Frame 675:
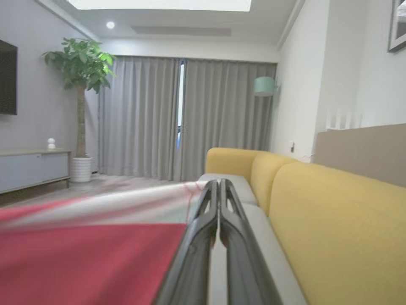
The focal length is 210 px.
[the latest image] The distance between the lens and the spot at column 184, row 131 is 11.6 feet.
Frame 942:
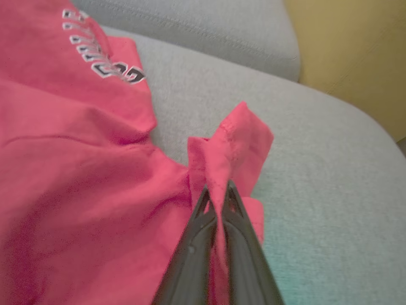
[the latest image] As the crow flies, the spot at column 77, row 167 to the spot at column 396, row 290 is 0.7 feet.
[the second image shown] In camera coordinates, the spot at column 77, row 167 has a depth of 0.3 feet.
